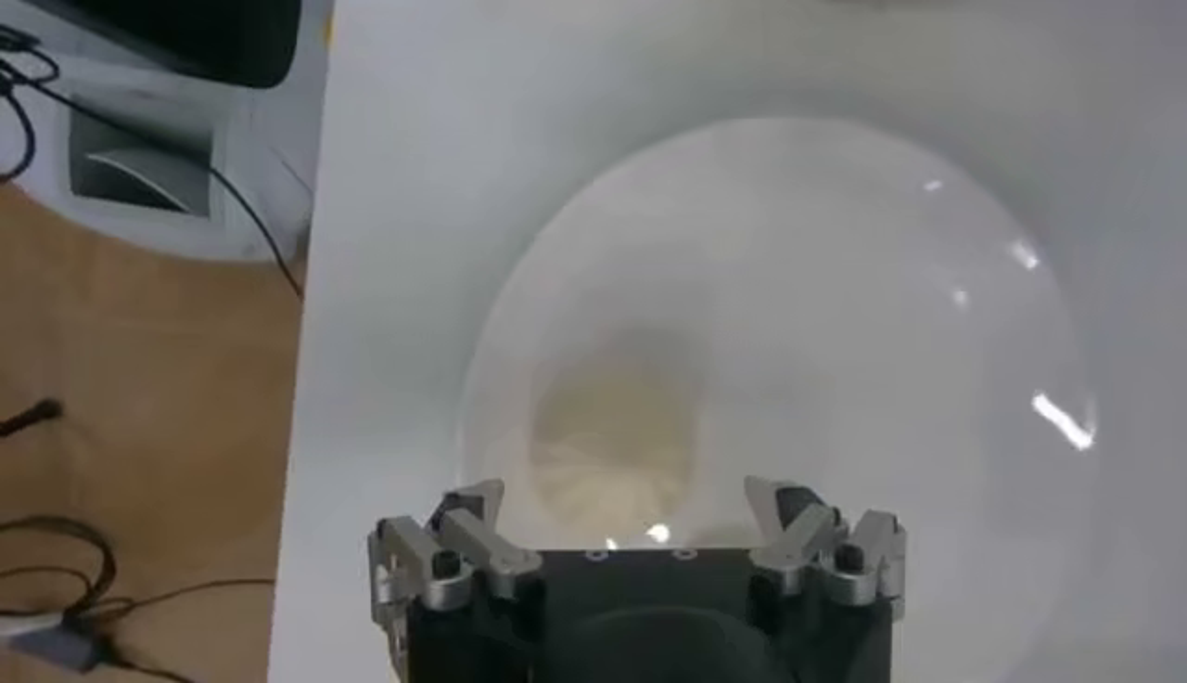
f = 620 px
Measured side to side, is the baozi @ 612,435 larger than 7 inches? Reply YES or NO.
NO
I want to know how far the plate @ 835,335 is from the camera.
Close to 12.1 inches.
